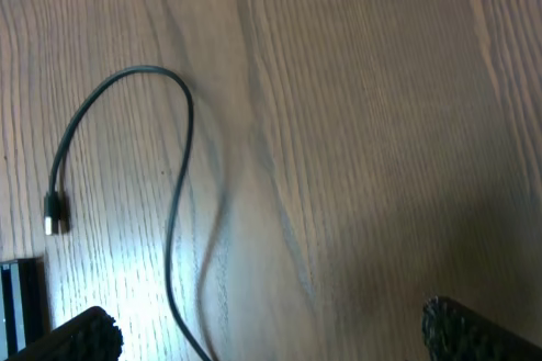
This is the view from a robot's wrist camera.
Question: In this wrist-cam shot, is the small plug at 56,214 right of the fingers? True or false?
Answer: False

